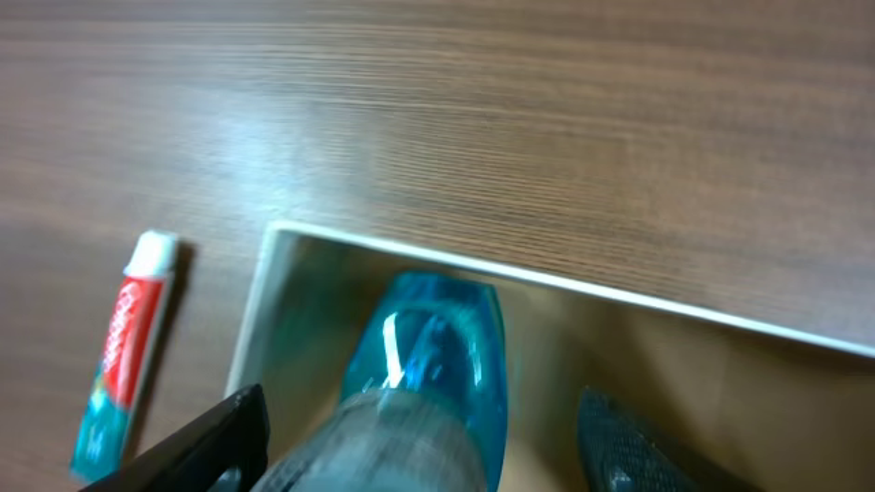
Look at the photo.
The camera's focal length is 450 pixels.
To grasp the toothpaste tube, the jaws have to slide left.
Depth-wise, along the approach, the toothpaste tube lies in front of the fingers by 11.2 centimetres.
